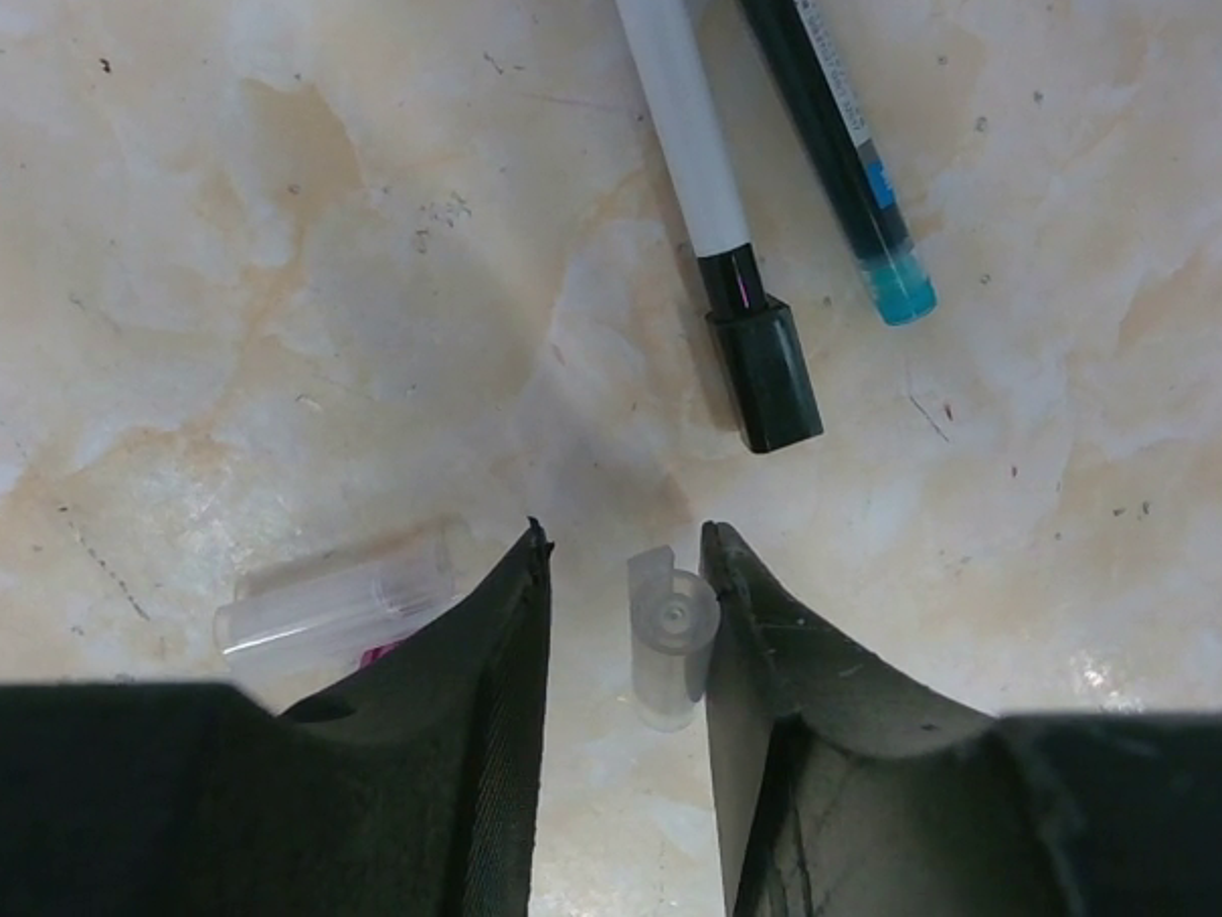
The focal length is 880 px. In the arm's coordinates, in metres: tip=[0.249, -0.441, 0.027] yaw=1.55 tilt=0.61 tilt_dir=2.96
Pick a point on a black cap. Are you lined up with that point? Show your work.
Black cap: at (757, 339)
Going straight down, the gripper lands at: (625, 523)
Offset right in the picture ~ 0.020 m
Offset up in the picture ~ 0.035 m
Picture right, in the arm's axes = (cos(yaw), sin(yaw)) = (cos(1.55), sin(1.55)) = (0.021, 1.000)
Picture up, in the arm's axes = (-sin(yaw), cos(yaw)) = (-1.000, 0.021)
Move = offset right * picture right + offset up * picture up = 0.020 * (0.021, 1.000) + 0.035 * (-1.000, 0.021) = (-0.035, 0.021) m
Goal = tip + move = (0.249, -0.441) + (-0.035, 0.021) = (0.214, -0.420) m
Distance to move = sqrt((-0.035)**2 + 0.021**2) = 0.041 m
Lined up (within 0.02 m)? 0.041 >= 0.02, so no
